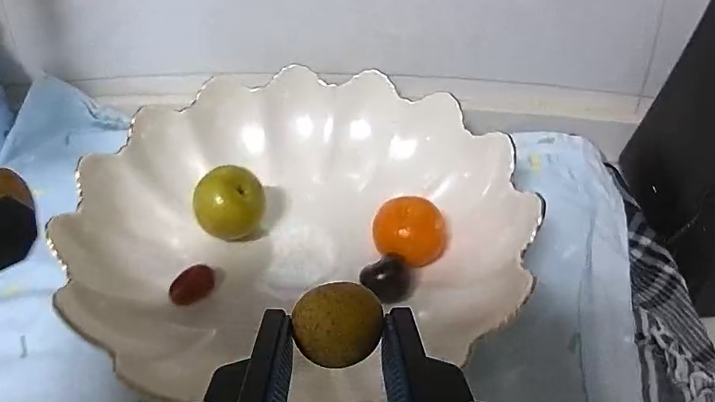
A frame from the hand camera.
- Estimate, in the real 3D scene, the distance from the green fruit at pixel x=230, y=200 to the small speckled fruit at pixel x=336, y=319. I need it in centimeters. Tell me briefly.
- approx 20.0cm
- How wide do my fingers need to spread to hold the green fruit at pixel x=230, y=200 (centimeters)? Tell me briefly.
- 4.6cm, roughly.
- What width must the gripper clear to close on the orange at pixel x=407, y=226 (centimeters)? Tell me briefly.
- Just about 4.4cm.
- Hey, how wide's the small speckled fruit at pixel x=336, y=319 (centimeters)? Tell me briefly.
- 2.2cm
